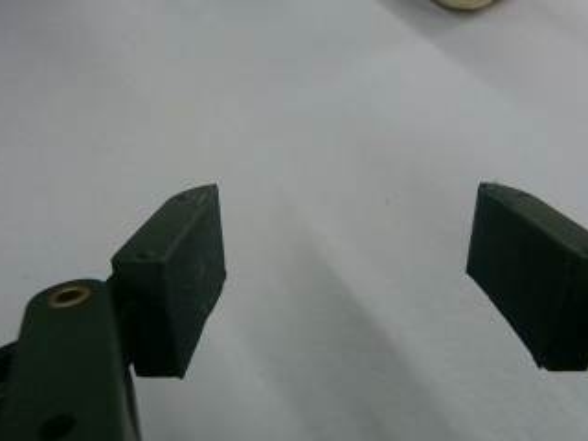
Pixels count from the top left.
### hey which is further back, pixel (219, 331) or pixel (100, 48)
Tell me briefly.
Pixel (100, 48) sits farther back.

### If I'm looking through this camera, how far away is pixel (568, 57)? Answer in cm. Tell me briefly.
It's roughly 22.9 cm from the lens.

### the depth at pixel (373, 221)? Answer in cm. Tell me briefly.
It's about 16.8 cm away.

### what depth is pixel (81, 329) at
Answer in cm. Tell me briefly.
Roughly 6.4 cm.

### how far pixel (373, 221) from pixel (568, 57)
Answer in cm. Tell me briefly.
Looks like 17.5 cm.

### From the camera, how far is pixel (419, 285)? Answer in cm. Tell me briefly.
I'd estimate 15.3 cm.

